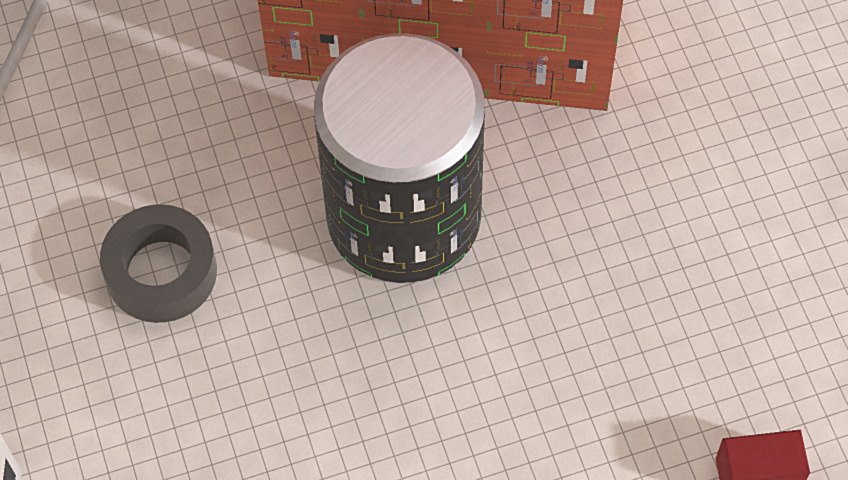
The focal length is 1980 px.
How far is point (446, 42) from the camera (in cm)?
93.7
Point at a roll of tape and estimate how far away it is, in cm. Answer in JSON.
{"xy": [144, 234], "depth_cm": 93.5}
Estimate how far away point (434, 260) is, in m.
0.915
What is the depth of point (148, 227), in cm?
93.1
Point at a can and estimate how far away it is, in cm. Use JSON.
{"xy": [401, 156], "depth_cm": 84.0}
